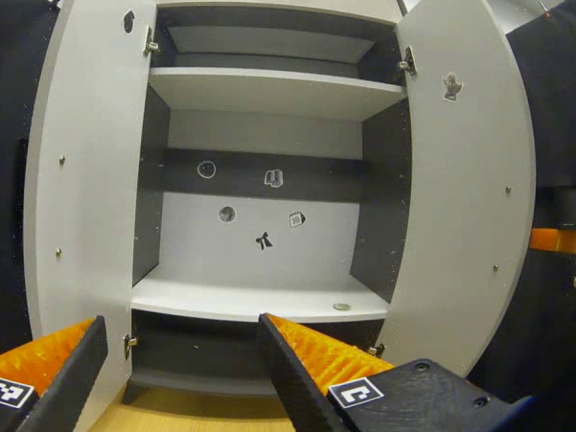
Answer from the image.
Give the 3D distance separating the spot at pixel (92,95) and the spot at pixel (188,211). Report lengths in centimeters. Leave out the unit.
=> 45.3
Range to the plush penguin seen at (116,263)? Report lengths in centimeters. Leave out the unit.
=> plush penguin not visible
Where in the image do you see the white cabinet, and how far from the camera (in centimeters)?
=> (266,300), 54.9 cm
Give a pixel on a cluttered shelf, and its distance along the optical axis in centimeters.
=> not in frame
